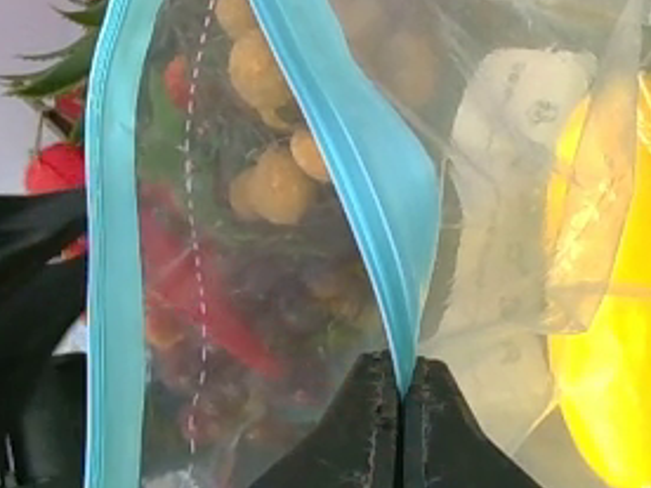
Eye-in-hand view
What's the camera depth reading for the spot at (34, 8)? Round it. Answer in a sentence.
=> From the viewpoint of this photo, the spot at (34, 8) is 75 centimeters away.
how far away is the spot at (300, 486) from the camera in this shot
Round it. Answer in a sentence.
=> Judging by eye, the spot at (300, 486) is 9 centimeters from the camera.
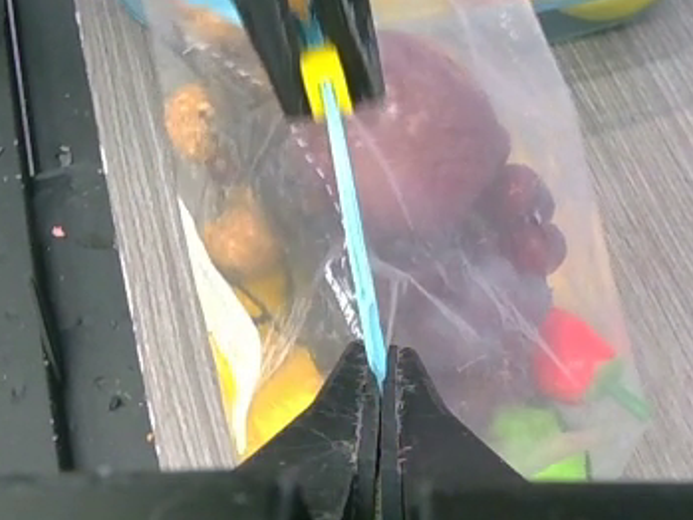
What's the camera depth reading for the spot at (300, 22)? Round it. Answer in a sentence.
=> From the viewpoint of this photo, the spot at (300, 22) is 16 centimeters away.
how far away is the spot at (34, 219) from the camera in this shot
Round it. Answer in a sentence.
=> Judging by eye, the spot at (34, 219) is 42 centimeters from the camera.
